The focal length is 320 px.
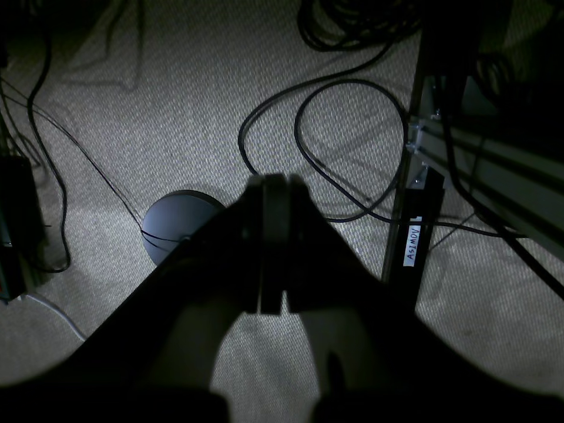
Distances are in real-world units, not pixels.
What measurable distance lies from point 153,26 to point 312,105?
144mm

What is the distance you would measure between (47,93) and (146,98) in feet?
0.33

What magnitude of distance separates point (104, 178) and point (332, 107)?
0.747 feet

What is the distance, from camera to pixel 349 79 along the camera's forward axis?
0.25 m

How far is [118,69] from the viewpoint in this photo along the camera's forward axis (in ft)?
0.90

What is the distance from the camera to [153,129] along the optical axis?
0.29 m

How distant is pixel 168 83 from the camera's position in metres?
0.27

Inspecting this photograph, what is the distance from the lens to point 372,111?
0.827 feet

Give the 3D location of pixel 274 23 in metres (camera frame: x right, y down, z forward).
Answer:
(-0.006, -0.141, 0.240)

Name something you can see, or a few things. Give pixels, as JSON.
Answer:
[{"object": "dark round disc", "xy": [176, 227]}]

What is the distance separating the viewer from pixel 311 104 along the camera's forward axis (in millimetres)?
258

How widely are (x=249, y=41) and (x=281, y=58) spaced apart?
0.03m

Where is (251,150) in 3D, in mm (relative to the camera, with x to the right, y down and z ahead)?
(-26, -53, 278)

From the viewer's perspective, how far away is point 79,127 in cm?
30.0

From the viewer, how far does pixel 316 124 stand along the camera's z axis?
0.26 m
